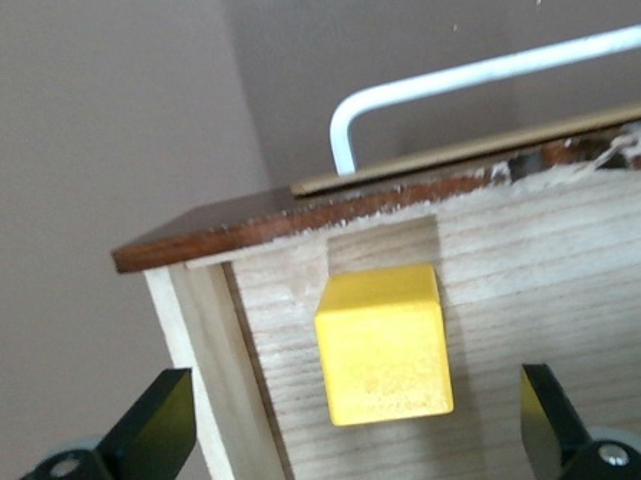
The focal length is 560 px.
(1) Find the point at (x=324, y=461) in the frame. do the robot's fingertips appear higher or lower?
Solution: Higher.
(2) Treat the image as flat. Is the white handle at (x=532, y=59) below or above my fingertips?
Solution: Above.
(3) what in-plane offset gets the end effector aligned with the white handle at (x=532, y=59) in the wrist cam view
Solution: Right 64 millimetres, then up 97 millimetres.
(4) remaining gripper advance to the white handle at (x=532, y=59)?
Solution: Approx. 60 millimetres.
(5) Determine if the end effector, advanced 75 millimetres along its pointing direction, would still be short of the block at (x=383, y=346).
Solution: No.
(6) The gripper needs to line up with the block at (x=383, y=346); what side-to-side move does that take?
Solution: Right 7 millimetres.
